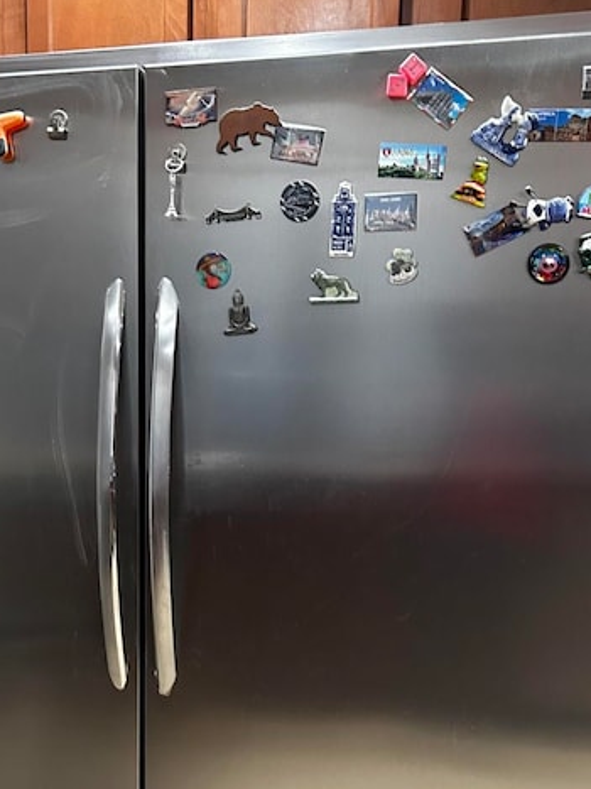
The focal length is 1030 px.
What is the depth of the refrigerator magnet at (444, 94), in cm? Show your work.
Endpoints: (418, 81), (462, 115)
Real span ≈ 8.1 cm
Apparent span = √((462 - 418)² + (115 - 81)²) = 56 px
Depth = focal length · real span / apparent span = 1030 · 8.1 / 56 = 149.0 cm
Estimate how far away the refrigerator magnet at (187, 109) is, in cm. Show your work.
Endpoints: (164, 109), (217, 108)
Real span ≈ 8.2 cm
Apparent span = √((217 - 164)² + (109 - 108)²) = 53 px
Depth = focal length · real span / apparent span = 1030 · 8.2 / 53 = 159.4 cm
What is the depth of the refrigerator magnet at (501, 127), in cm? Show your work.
Endpoints: (527, 112), (485, 156)
Real span ≈ 8.7 cm
Apparent span = √((527 - 485)² + (156 - 112)²) = 61 px
Depth = focal length · real span / apparent span = 1030 · 8.7 / 61 = 146.9 cm
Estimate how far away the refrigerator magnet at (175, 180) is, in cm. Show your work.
Endpoints: (175, 145), (175, 220)
Real span ≈ 11.7 cm
Apparent span = 220 - 145 = 75 px
Depth = focal length · real span / apparent span = 1030 · 11.7 / 75 = 160.7 cm
